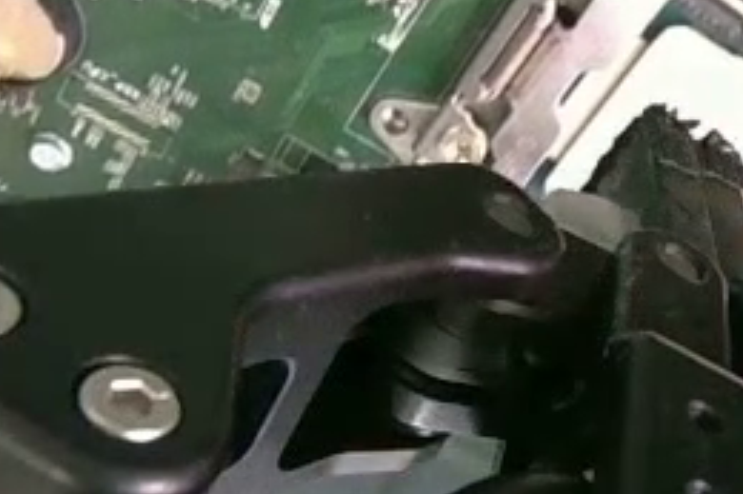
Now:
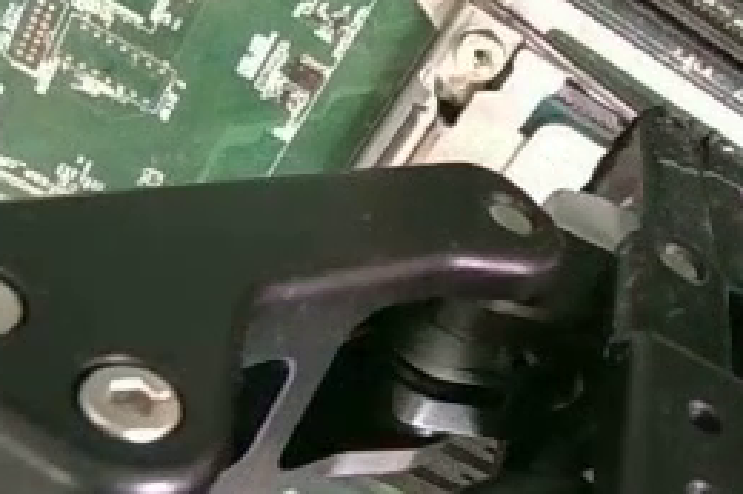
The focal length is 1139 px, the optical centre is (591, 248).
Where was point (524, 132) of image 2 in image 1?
[645, 37]
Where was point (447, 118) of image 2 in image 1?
[564, 22]
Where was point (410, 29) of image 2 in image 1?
out of view
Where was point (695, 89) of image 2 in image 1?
out of view
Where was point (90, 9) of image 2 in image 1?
out of view
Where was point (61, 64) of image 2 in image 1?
out of view
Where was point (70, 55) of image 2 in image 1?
out of view
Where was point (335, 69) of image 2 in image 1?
out of view
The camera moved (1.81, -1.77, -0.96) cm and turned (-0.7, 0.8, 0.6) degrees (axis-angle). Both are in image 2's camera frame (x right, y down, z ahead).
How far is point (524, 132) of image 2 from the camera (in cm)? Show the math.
Same point in image 1: (645, 37)
Lens distortion: small
Corrected for the turn = (645, 37) rotated by (0.7, -0.8, -0.6) degrees = (627, 22)
Parallax in y = 22 - 132 = -110 px
Pixels from centre = 22 - 248 = -226 px
Depth = (focal length * move down - pixels from centre * move ahead) / parallax = (1139 * (-1.77) - (-226) * (-0.96)) / (-110) = (-2016.03 - 216.96) / (-110) = -2232.99 / (-110) = 20.3 cm
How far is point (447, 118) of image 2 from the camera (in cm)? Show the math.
Same point in image 1: (564, 22)
Lens distortion: small
Corrected for the turn = (564, 22) rotated by (0.7, -0.8, -0.6) degrees = (546, 8)
Parallax in y = 8 - 118 = -110 px
Pixels from centre = 8 - 248 = -240 px
Depth = (focal length * move down - pixels from centre * move ahead) / parallax = (1139 * (-1.77) - (-240) * (-0.96)) / (-110) = (-2016.03 - 230.4) / (-110) = -2246.43 / (-110) = 20.4 cm
